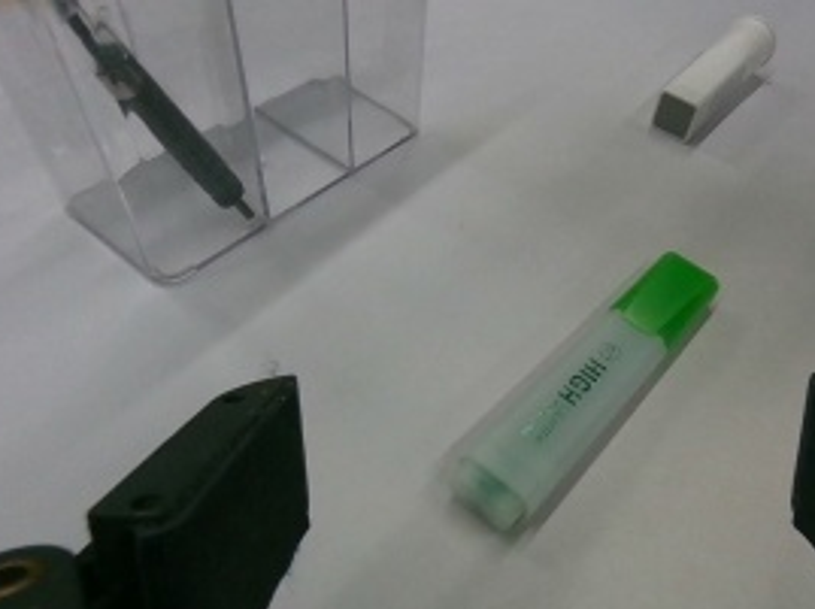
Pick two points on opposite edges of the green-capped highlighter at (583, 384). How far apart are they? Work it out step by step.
Actual size ≈ 2.5 cm
Edge pixels: (557, 358), (617, 418)
Size in pixels = √((617 - 557)² + (418 - 358)²) = 85 px
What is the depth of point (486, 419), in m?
0.200
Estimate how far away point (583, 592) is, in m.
0.172
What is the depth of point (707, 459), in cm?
20.1
